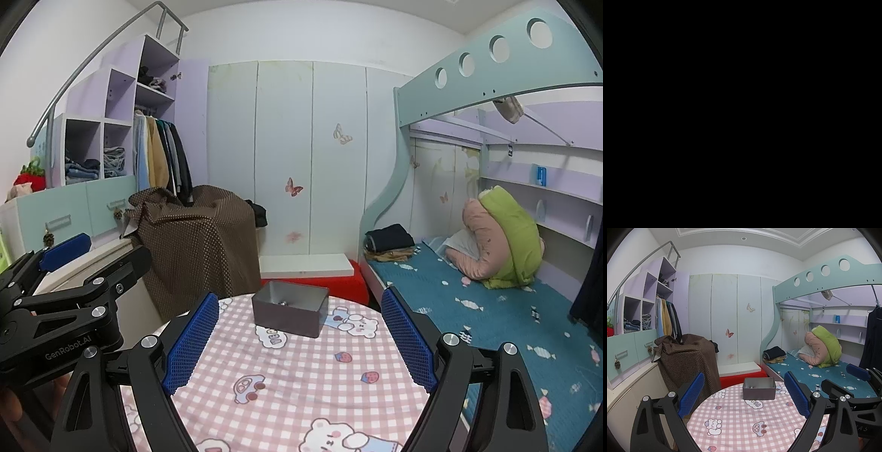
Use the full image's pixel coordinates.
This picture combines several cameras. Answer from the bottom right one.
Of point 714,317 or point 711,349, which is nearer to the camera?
point 711,349

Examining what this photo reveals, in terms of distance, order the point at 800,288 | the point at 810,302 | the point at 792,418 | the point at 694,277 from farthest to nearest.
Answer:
the point at 810,302
the point at 694,277
the point at 800,288
the point at 792,418

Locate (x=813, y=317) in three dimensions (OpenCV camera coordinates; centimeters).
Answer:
(145.2, -55.9, 187.2)

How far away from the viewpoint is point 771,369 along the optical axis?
1.446m

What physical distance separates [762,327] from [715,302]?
844 millimetres

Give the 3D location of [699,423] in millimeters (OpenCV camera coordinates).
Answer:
(-167, 293, 283)

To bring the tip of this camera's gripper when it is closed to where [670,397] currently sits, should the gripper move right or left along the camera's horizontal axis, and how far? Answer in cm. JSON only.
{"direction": "left", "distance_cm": 6.0}

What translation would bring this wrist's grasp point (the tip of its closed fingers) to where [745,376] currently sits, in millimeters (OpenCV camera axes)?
(10, 425, 1288)

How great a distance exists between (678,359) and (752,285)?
60.41 inches

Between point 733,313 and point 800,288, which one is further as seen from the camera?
point 733,313

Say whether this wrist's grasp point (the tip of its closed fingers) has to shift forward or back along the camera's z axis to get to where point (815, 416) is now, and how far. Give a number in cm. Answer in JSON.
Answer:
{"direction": "back", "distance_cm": 8.4}

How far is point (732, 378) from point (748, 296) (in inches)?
49.30

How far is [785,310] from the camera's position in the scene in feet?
5.847

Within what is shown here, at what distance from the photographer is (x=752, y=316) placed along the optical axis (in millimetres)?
1671

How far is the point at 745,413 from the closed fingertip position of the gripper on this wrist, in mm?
326

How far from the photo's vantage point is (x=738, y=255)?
1425 mm

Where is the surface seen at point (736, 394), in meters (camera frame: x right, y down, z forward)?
(-0.044, 0.250, 0.486)

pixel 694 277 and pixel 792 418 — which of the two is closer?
pixel 792 418

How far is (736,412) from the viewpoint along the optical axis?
14.17 inches

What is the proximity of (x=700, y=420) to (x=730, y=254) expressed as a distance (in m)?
2.154

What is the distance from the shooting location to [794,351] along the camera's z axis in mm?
1828

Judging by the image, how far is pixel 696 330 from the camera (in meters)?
1.496

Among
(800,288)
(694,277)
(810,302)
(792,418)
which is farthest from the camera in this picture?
(810,302)

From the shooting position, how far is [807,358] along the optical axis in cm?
143.7

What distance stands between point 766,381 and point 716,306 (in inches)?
53.67

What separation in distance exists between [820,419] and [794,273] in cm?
249.0

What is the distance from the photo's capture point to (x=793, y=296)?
3.927 ft
